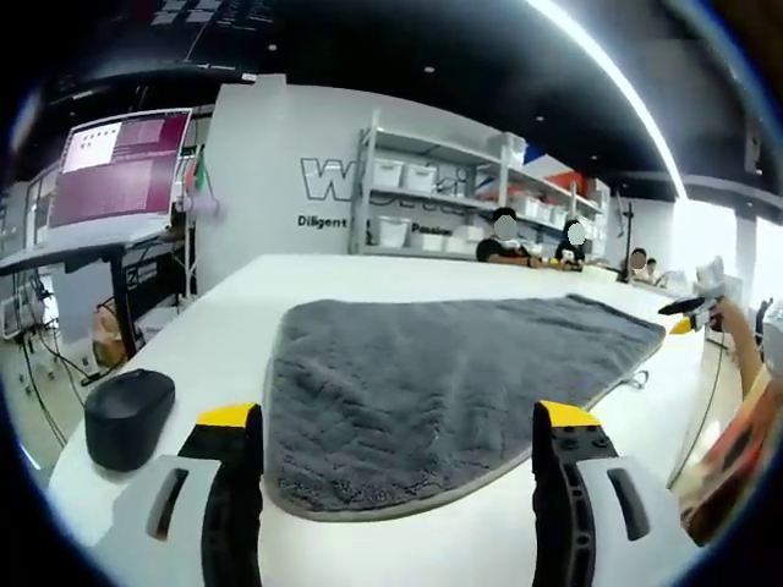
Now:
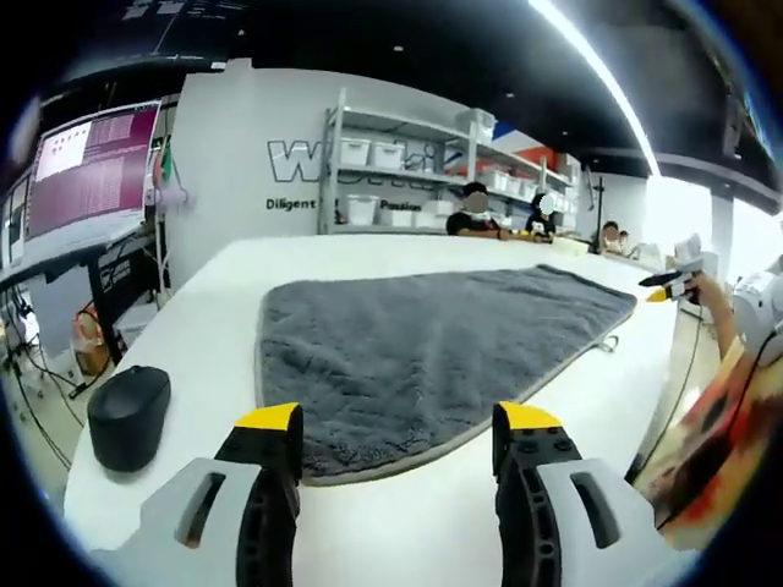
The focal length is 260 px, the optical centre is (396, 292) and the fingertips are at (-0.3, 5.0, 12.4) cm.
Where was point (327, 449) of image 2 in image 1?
[327, 484]
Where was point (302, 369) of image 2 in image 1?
[314, 394]
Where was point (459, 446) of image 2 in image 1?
[473, 491]
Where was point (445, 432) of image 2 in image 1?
[460, 476]
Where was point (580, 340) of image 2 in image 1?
[609, 375]
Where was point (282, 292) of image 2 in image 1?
[303, 311]
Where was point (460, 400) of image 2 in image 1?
[479, 441]
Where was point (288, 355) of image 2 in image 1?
[301, 377]
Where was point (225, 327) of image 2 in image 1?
[241, 341]
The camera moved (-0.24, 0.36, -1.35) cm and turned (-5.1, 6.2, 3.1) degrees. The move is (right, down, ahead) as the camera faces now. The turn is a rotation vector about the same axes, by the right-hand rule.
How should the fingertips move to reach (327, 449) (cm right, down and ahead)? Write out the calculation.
Match in image 1: (327, 484)
Lens distortion: large, but it has little effect on this depth
Corrected for the turn = (327, 484) rotated by (5.1, -6.2, -3.1) degrees = (311, 460)
Parallax in x = 311 - 327 = -16 px
Pixels from centre = 311 - 396 = -85 px
Depth = (focal length * move right - pixels from centre * move ahead) / parallax = (260 * (-0.24) - (-85) * (-1.35)) / (-16) = (-62.4 - 114.75) / (-16) = -177.15 / (-16) = 11.1 cm
Right of the camera: about -3.5 cm
Down from the camera: about 7.9 cm
Offset = (right, down, depth) - fingertips = (-3.5, 7.9, 11.1) - (-0.3, 5.0, 12.4) = (-3.2, 2.9, -1.3) cm
Between the fingers? no
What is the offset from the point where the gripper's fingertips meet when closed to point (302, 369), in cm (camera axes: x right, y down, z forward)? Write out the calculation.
Match in image 1: (314, 394)
Lens distortion: small
Corrected for the turn = (314, 394) rotated by (5.1, -6.2, -3.1) degrees = (290, 377)
Parallax in x = 290 - 302 = -12 px
Pixels from centre = 290 - 396 = -106 px
Depth = (focal length * move right - pixels from centre * move ahead) / parallax = (260 * (-0.24) - (-106) * (-1.35)) / (-12) = (-62.4 - 143.1) / (-12) = -205.5 / (-12) = 17.1 cm
Right of the camera: about -6.6 cm
Down from the camera: about 5.5 cm
Offset = (right, down, depth) - fingertips = (-6.6, 5.5, 17.1) - (-0.3, 5.0, 12.4) = (-6.3, 0.5, 4.7) cm
Between the fingers? no
